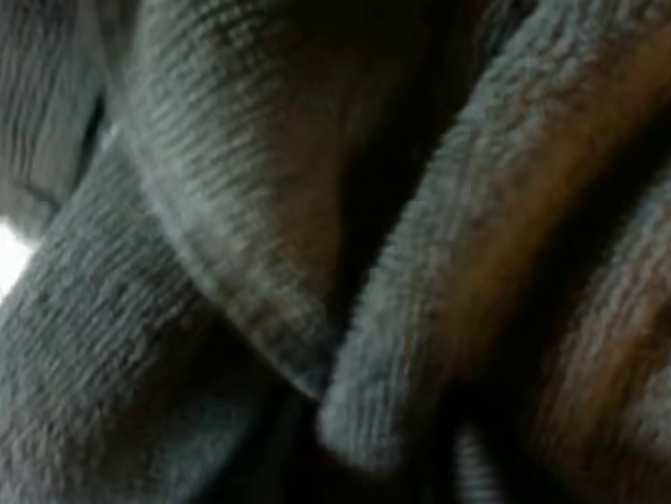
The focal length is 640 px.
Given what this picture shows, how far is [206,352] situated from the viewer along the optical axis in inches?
4.56

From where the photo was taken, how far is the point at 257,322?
0.370ft

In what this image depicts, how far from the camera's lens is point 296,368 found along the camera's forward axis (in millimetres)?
112

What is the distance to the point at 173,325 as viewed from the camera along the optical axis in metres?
0.11

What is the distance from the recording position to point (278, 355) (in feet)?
0.37

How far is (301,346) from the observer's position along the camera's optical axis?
0.368 feet

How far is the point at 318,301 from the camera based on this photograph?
0.11m

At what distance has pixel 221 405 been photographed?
0.12 meters

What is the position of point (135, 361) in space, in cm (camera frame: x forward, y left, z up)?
(11.4, 3.5, -1.9)

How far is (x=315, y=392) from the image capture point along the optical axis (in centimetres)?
11.2
